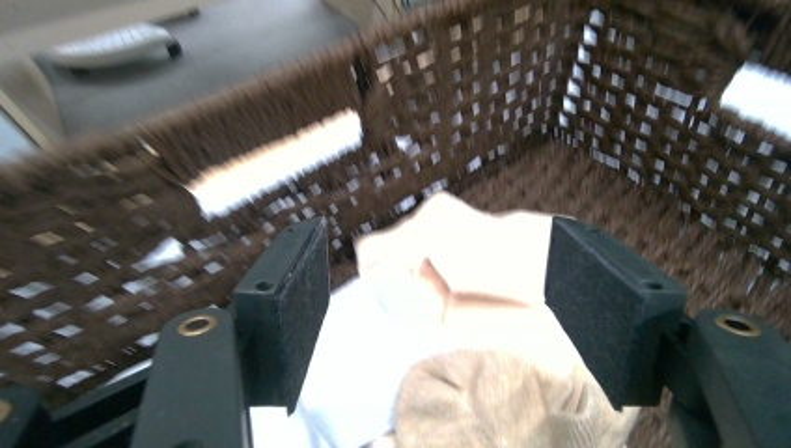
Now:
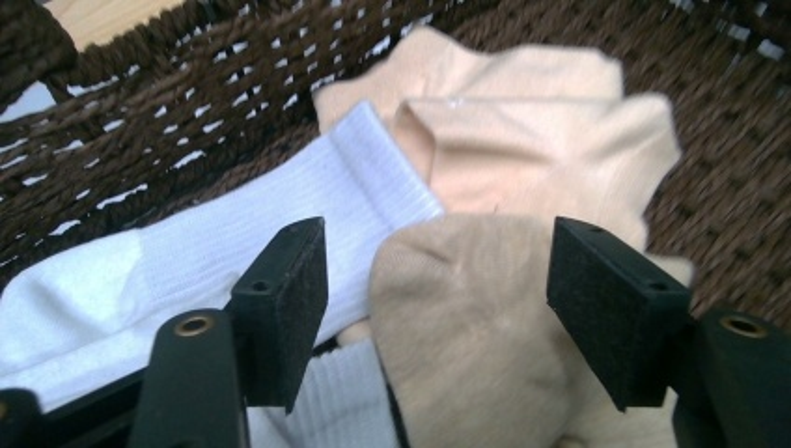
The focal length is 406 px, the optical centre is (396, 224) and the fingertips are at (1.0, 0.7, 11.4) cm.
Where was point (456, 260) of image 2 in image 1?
[464, 387]
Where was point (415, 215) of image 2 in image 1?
[432, 349]
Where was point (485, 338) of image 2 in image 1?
out of view
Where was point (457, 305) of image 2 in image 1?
[465, 425]
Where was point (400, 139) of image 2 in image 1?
[421, 285]
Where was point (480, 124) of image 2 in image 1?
[486, 275]
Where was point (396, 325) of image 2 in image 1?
[416, 439]
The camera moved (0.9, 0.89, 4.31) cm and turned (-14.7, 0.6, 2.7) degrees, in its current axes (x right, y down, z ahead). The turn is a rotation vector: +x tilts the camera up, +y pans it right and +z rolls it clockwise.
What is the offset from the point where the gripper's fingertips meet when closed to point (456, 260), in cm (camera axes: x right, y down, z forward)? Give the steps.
Same point in image 1: (464, 387)
Lens distortion: small
With the camera's turn undone = (464, 387) rotated by (14.7, -0.6, -2.7) degrees = (460, 272)
Shift in y = 272 - 260 = 12 px
Pixels from centre = 272 - 224 = 48 px
Depth = (focal length * move down - pixels from centre * move ahead) / shift = (406 * 0.89 - 48 * 4.31) / 12 = (361.34 - 206.88) / 12 = 154.46 / 12 = 12.9 cm
Right of the camera = (x - centre x) * depth / focal length = (456 - 396) * 12.9 / 406 = 1.9 cm
Down from the camera = (y - centre y) * depth / focal length = (260 - 224) * 12.9 / 406 = 1.1 cm
Offset = (right, down, depth) - fingertips = (1.9, 1.1, 12.9) - (1.0, 0.7, 11.4) = (0.9, 0.4, 1.5) cm
Between the fingers? maybe
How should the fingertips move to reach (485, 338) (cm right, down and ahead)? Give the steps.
Same point in image 1: out of view, so can't triangulate
Estimated depth: about 11.3 cm
Right of the camera = (x - centre x) * depth / focal length = (485 - 396) * 11.3 / 406 = 2.5 cm
Down from the camera = (y - centre y) * depth / focal length = (338 - 224) * 11.3 / 406 = 3.2 cm
Offset = (right, down, depth) - fingertips = (2.5, 3.2, 11.3) - (1.0, 0.7, 11.4) = (1.5, 2.5, -0.1) cm
Between the fingers? no
